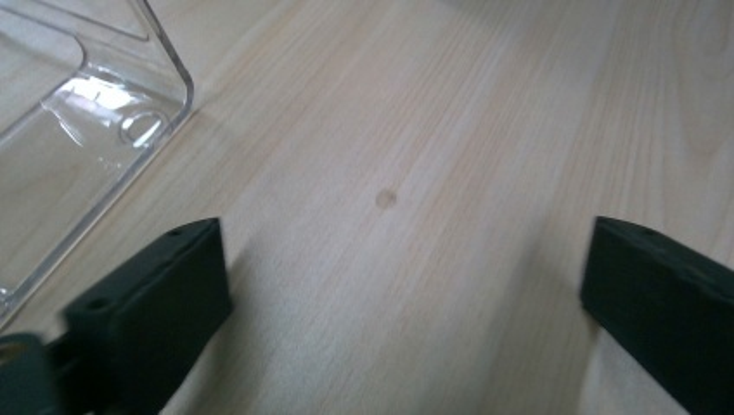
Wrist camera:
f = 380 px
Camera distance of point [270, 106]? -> ~12.8 cm
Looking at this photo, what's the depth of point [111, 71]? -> ~13.4 cm
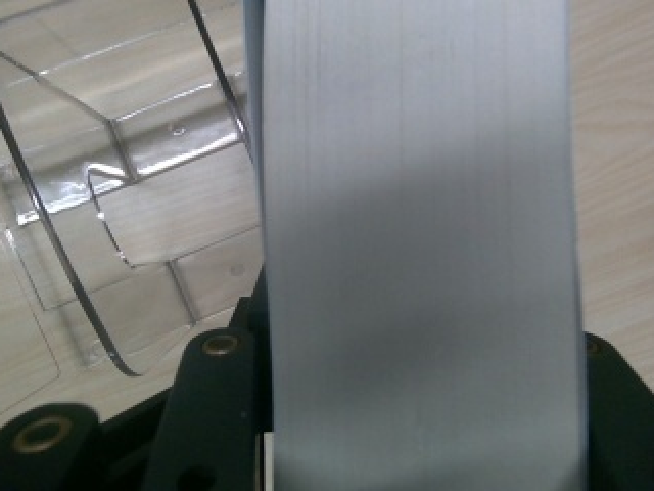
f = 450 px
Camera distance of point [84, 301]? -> ~17.0 cm
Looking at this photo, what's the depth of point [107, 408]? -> ~29.1 cm
